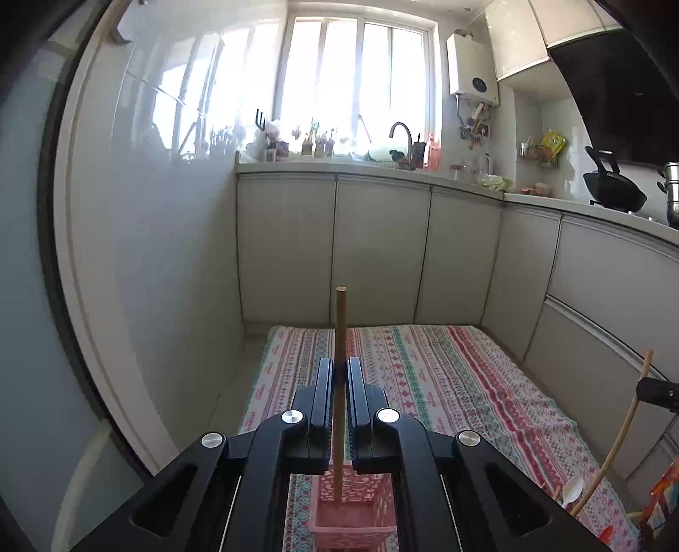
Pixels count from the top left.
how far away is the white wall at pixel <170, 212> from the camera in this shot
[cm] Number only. 48.1
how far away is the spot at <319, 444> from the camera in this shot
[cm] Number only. 7.3
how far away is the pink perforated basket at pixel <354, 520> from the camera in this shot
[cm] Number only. 22.0
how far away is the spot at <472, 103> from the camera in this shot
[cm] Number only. 122.7
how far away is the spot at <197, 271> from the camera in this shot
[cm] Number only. 66.7
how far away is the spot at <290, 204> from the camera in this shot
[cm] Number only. 97.7
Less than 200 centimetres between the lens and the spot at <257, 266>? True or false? true
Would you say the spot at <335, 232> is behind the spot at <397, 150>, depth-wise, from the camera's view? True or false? false
